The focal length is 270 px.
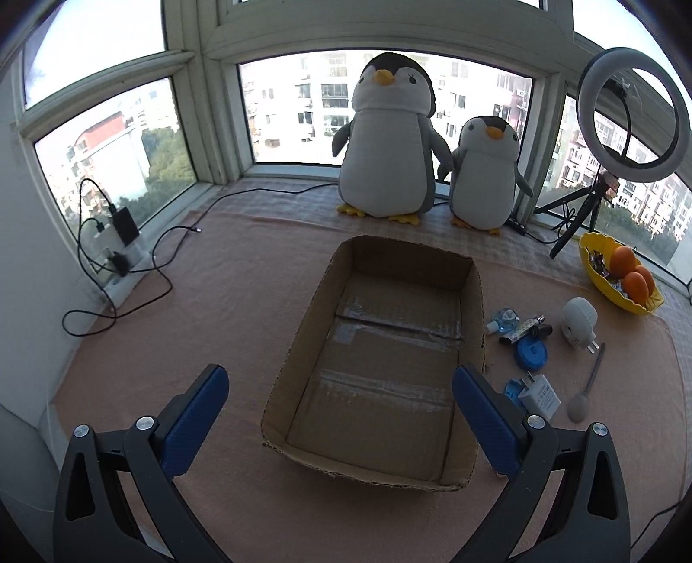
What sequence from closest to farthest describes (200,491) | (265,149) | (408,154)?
(200,491)
(408,154)
(265,149)

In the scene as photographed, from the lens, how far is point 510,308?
31.9 cm

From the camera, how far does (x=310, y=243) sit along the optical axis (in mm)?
425

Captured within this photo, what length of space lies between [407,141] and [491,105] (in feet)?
0.704

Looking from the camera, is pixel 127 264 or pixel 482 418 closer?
pixel 482 418

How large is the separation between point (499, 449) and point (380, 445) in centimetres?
18.0

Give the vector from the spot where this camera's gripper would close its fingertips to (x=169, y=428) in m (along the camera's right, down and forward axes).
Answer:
(-0.054, 0.010, -0.068)

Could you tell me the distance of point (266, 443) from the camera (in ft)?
0.555

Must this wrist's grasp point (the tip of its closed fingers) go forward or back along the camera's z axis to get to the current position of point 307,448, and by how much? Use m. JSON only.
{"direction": "forward", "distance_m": 0.085}

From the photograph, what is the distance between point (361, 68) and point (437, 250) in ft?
1.344

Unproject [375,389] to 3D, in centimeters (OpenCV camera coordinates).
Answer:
(3.5, 10.3, 25.6)

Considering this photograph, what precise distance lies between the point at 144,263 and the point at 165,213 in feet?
0.567

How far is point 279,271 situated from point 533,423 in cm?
36.2

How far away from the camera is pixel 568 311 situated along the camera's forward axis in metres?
0.264

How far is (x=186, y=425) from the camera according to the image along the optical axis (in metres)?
0.069

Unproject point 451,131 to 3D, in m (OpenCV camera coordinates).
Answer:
(0.219, -0.308, 0.426)

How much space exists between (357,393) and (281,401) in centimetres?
7.9

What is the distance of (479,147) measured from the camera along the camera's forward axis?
34.5 centimetres

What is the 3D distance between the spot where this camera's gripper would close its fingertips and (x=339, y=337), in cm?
17.1

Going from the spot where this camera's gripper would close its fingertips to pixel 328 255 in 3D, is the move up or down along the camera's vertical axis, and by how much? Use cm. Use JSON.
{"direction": "up", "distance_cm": 8.4}

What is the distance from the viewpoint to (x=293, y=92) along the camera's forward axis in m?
0.471

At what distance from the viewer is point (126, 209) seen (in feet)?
1.143

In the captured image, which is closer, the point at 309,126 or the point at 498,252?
the point at 498,252

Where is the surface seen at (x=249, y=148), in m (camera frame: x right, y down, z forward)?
(-0.239, -0.363, 0.598)

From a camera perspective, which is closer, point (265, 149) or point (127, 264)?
point (127, 264)

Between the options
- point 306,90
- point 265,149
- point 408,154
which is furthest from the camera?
point 265,149

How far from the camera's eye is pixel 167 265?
406mm
